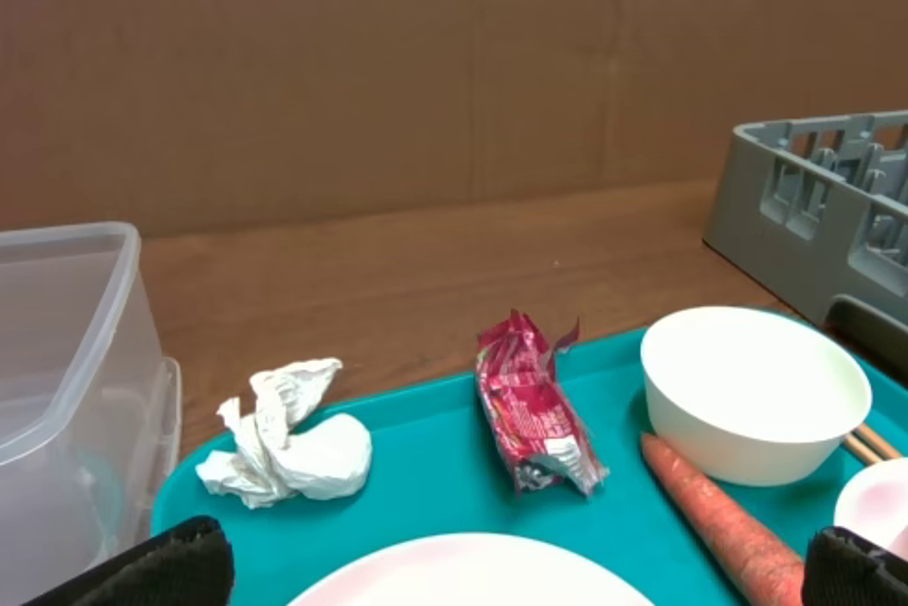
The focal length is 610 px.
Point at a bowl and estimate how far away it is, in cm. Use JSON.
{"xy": [760, 393], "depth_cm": 34.6}
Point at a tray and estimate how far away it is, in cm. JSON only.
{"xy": [437, 491], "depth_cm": 31.1}
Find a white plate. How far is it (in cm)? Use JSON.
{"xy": [487, 601], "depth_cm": 25.0}
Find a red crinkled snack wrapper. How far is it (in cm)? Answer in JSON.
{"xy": [544, 447], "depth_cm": 32.4}
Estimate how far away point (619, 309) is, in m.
0.468
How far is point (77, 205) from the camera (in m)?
0.522
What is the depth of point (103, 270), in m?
0.332
